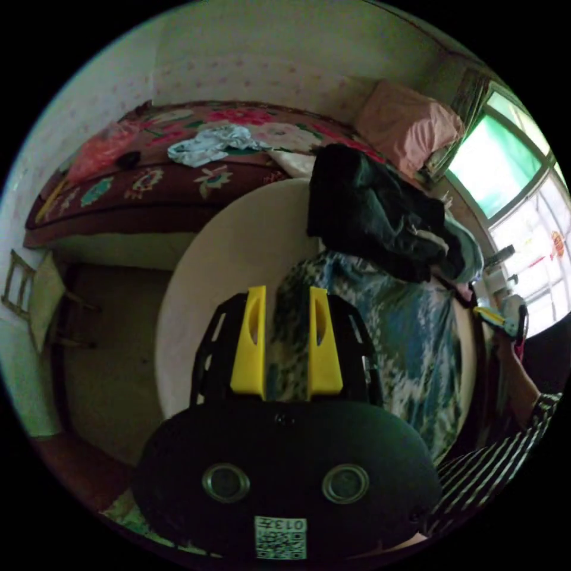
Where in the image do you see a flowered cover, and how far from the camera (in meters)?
[179,173], 0.437 meters

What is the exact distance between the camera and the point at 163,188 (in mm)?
412

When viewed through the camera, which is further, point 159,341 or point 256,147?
point 256,147

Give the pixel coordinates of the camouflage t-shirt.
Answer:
(410, 345)

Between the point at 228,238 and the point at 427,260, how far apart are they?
1.609ft

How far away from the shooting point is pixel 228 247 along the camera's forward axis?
0.333 metres

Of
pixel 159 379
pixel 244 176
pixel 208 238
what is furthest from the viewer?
pixel 244 176

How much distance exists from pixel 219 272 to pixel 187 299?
0.271 feet

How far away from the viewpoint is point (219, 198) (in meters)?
0.450

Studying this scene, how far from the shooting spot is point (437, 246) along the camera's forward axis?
31.3 cm

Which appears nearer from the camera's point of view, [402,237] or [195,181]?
[402,237]

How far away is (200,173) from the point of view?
454 mm

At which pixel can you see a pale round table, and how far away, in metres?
(238,250), 0.337 metres

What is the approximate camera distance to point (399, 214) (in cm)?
29.4

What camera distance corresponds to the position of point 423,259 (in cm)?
33.5

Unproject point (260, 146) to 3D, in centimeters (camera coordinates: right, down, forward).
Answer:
(-12.8, -63.7, 57.1)

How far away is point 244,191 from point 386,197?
0.408m

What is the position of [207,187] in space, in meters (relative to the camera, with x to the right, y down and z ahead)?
(-0.264, -0.333, 0.443)

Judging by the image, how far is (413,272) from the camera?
0.363 m

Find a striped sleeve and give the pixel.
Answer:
[493, 458]

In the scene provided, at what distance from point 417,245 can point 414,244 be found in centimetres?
1.1
